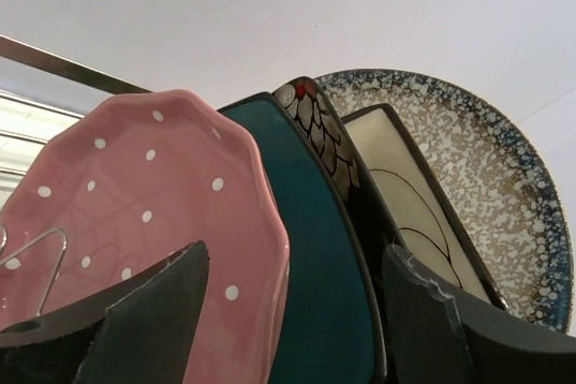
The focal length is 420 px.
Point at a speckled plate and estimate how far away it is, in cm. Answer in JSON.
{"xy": [498, 185], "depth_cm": 26.6}
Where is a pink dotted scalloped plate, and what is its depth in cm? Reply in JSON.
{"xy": [154, 174], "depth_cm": 20.4}
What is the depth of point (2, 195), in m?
0.284
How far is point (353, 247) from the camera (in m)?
0.196
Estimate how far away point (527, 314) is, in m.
0.240
